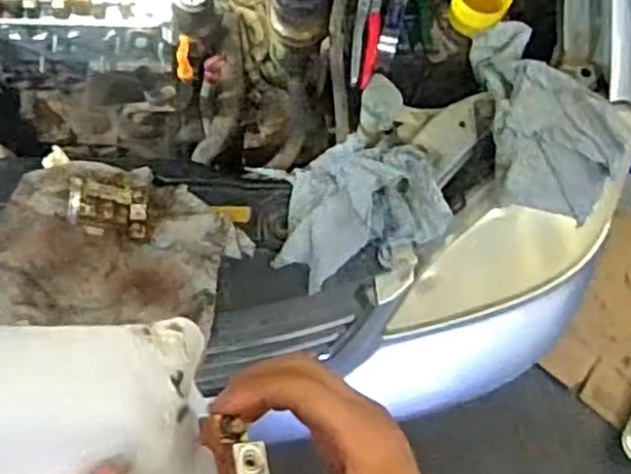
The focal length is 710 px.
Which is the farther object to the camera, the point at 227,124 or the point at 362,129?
the point at 227,124

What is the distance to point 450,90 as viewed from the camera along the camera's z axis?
0.939 meters

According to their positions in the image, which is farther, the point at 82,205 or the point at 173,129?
the point at 173,129

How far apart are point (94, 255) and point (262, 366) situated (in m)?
0.470

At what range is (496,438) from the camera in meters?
1.674

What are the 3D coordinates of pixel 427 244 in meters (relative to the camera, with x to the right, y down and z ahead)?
(0.133, 0.010, 0.876)

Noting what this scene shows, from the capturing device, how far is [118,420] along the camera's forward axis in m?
0.372

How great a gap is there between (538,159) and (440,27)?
0.216m

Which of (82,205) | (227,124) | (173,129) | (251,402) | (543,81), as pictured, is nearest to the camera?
(251,402)

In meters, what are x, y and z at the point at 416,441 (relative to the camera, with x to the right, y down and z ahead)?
(0.239, 0.500, 1.745)

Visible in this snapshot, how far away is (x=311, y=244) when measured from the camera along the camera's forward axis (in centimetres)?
84.9

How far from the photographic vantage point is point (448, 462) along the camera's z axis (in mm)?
1736

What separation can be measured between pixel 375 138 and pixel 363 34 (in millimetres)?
132

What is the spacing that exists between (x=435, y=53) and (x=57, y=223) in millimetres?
521

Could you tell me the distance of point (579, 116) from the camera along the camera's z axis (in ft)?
2.946

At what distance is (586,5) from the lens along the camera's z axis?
0.975 meters

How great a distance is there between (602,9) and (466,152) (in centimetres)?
26.6

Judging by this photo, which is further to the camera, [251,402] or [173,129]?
[173,129]

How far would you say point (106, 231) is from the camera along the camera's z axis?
0.806 metres

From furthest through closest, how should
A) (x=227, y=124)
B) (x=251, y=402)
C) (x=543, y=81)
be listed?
1. (x=227, y=124)
2. (x=543, y=81)
3. (x=251, y=402)

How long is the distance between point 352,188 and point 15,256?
40.1cm

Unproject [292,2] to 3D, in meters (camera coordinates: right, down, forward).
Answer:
(-0.034, -0.309, 0.944)

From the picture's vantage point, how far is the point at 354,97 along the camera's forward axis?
93.8 centimetres
